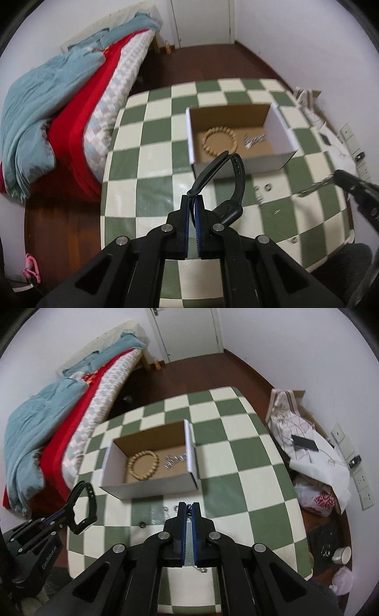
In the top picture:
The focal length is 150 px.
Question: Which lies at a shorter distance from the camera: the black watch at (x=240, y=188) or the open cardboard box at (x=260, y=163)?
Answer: the black watch

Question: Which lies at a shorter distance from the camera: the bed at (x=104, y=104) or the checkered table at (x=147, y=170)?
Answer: the checkered table

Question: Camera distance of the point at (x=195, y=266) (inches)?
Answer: 7.7 inches

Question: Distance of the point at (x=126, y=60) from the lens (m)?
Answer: 0.625 metres

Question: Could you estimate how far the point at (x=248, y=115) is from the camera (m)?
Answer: 0.284 metres

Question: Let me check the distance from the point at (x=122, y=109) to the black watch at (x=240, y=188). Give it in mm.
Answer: 426 millimetres

